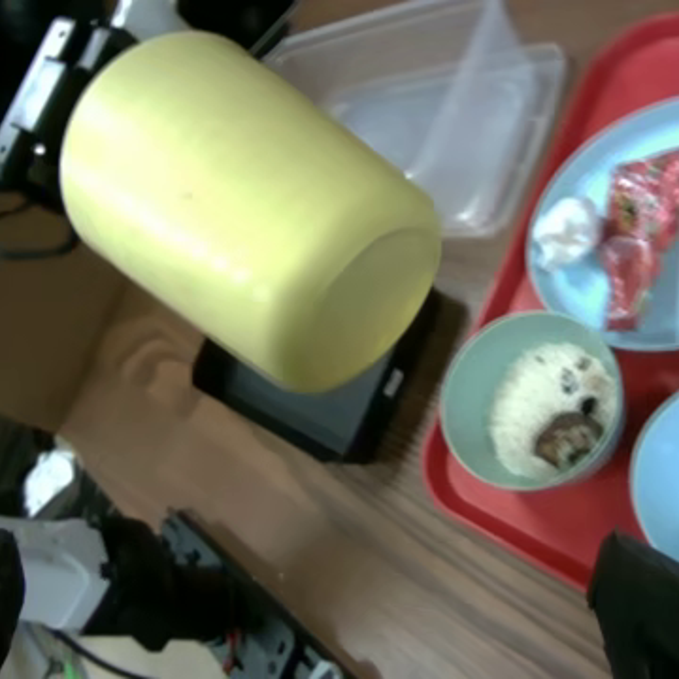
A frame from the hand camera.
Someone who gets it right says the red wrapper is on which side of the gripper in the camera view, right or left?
Right
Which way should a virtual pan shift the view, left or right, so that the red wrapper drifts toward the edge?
Left
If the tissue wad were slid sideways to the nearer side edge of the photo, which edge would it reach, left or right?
Right
